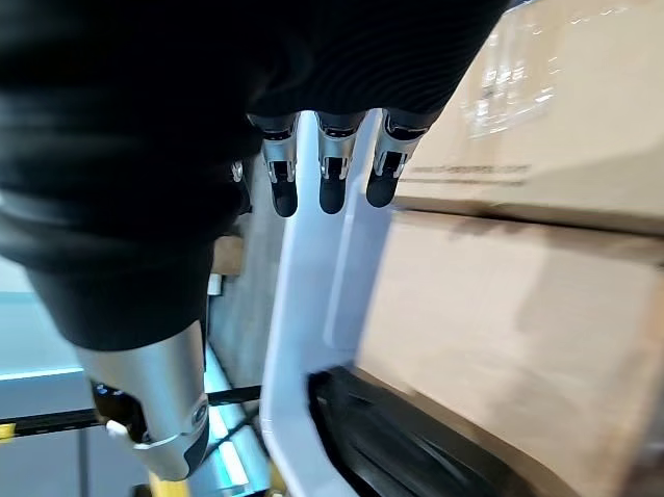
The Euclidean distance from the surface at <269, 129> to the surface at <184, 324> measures 0.085 m.
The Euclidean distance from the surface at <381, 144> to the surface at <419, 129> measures 0.021 m.
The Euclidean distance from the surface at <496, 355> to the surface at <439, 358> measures 0.058 m.
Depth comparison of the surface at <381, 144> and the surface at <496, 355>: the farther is the surface at <496, 355>.
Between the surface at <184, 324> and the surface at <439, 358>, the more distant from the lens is the surface at <439, 358>.
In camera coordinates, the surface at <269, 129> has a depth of 0.125 m.
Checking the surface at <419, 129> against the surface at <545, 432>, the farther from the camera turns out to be the surface at <545, 432>.
